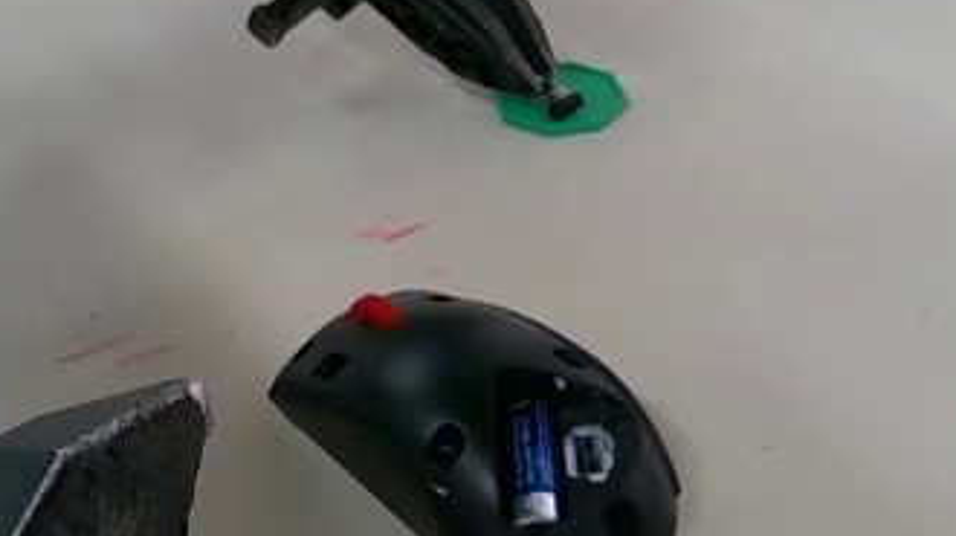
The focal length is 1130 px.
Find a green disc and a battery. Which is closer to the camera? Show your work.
Green disc: pixel (604, 94), depth ≈ 40.8 cm
Battery: pixel (531, 424), depth ≈ 25.4 cm
Compare the depths: 25.4 < 40.8
Closer: battery
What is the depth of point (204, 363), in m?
0.316
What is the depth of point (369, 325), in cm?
28.6
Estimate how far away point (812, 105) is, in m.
0.404
